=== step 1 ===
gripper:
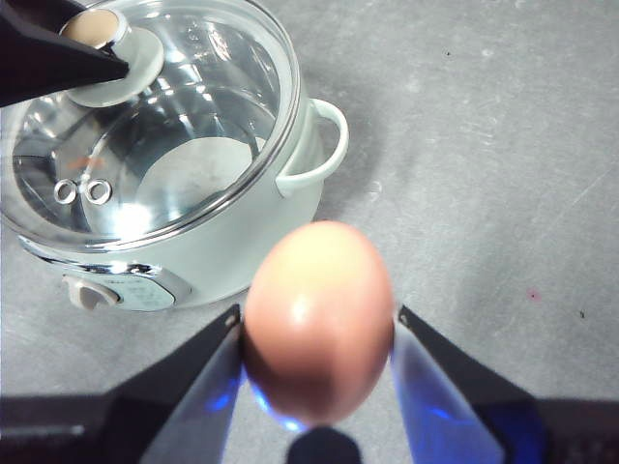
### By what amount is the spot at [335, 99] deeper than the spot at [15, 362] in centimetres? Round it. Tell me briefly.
About 9 centimeters further away.

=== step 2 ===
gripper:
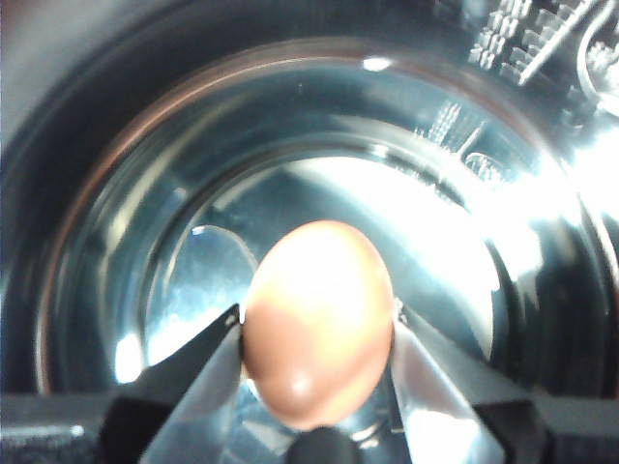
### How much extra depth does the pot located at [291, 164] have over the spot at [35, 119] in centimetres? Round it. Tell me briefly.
Estimated 6 centimeters.

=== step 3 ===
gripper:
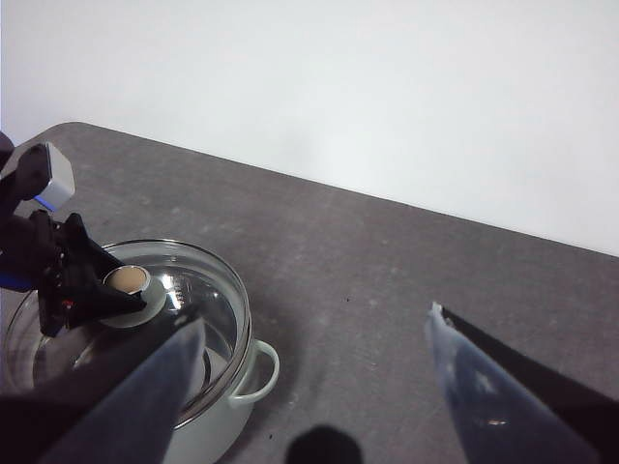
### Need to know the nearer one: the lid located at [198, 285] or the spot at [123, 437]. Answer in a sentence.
The spot at [123, 437] is closest.

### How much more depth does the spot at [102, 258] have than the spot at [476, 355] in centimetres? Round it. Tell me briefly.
by 36 centimeters

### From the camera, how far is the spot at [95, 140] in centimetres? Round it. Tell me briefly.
Depth: 100 centimeters.

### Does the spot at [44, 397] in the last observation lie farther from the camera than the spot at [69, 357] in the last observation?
no

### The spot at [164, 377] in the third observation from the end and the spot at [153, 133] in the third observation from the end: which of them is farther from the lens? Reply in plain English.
The spot at [153, 133] in the third observation from the end.

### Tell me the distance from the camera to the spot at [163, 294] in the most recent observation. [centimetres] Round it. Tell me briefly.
Somewhere near 46 centimeters.

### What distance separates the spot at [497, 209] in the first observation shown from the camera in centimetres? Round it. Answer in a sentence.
Its depth is about 39 centimeters.

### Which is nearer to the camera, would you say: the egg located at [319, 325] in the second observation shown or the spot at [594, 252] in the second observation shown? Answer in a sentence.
Pretty sure it's the egg located at [319, 325] in the second observation shown.

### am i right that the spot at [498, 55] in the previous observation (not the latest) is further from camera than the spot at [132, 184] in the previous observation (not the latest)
no

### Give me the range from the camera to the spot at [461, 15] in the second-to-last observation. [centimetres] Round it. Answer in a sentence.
I'd estimate 13 centimeters.

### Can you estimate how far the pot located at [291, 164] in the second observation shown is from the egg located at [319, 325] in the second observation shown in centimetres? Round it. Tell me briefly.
Straight line: 10 centimeters.

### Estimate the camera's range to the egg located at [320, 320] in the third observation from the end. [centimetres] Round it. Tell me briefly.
10 centimeters.

